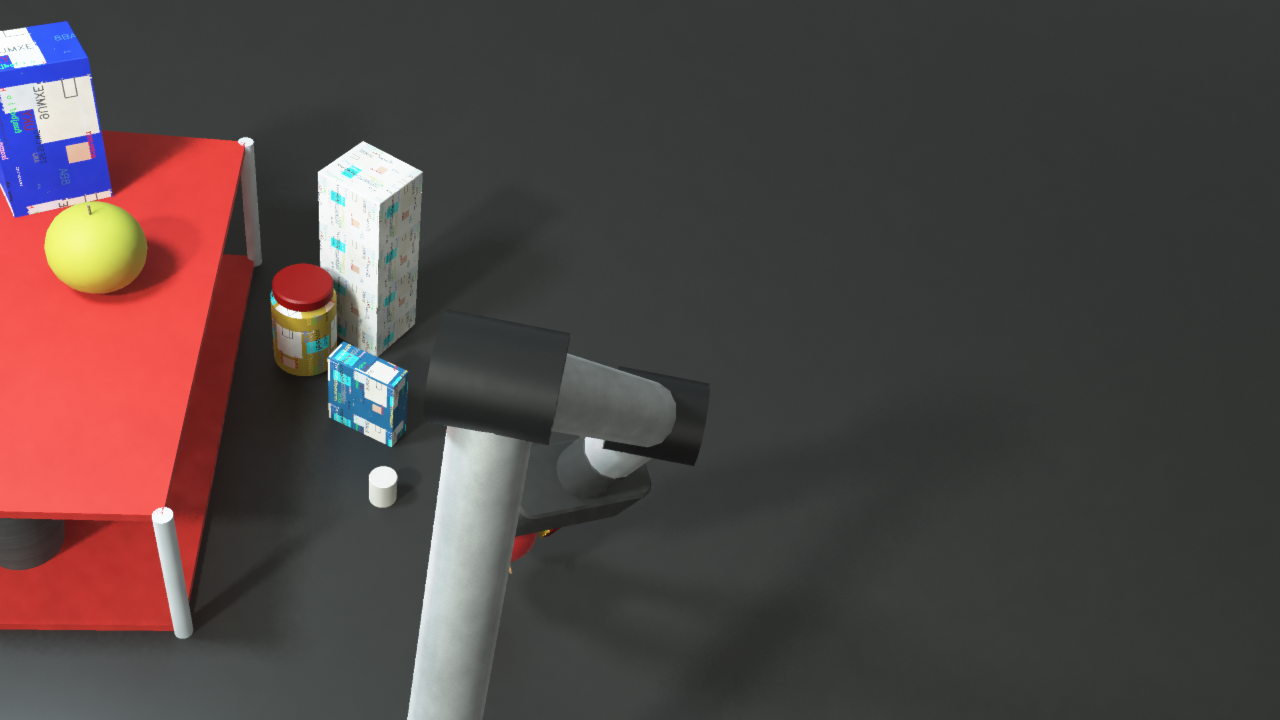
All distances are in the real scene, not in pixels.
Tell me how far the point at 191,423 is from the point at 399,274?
0.257 metres

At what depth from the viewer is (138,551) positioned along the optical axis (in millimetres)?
1090

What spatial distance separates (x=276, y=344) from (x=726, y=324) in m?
0.523

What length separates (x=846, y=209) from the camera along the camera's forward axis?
165.5 cm

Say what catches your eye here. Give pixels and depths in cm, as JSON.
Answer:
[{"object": "jar", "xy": [303, 319], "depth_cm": 121.3}]

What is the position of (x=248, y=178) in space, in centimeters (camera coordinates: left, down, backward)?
(42.2, -19.6, -129.2)

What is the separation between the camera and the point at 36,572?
105.8 cm

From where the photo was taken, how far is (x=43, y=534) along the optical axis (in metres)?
1.033

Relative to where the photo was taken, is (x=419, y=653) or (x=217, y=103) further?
(x=217, y=103)

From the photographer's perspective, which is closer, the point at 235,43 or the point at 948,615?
the point at 948,615

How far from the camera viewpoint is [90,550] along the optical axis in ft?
3.551

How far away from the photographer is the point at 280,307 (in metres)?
1.213

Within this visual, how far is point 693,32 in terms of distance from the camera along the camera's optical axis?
75.44 inches

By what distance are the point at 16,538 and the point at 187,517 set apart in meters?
0.151

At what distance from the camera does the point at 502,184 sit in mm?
1564

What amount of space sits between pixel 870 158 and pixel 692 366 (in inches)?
21.51

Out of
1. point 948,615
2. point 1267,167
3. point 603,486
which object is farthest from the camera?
point 1267,167

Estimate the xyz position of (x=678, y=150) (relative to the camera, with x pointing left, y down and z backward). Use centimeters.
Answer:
(-5.4, -29.4, -168.4)
